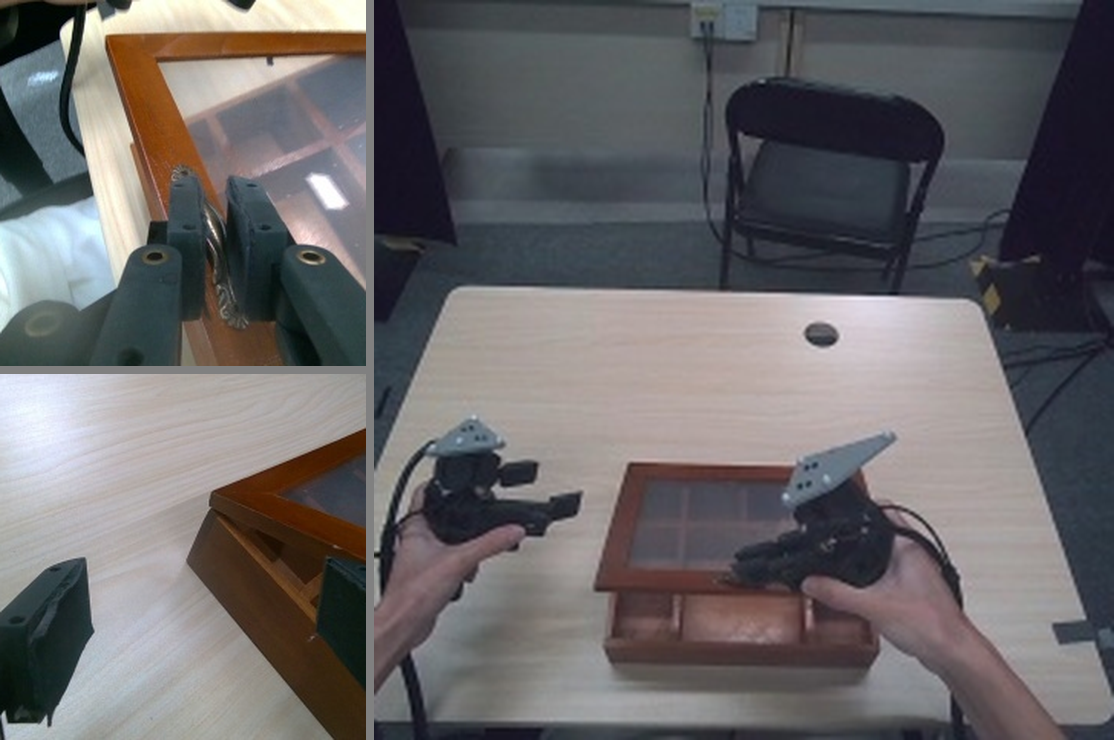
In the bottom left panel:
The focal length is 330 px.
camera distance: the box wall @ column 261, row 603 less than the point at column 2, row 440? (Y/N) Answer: Y.
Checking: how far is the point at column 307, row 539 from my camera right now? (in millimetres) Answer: 152 millimetres.
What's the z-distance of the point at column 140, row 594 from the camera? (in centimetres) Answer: 20.2 centimetres.
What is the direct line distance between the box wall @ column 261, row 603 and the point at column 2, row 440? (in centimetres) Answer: 22.4 centimetres.
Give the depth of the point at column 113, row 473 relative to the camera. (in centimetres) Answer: 25.6 centimetres.
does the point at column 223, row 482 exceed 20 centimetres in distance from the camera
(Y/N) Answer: Y.
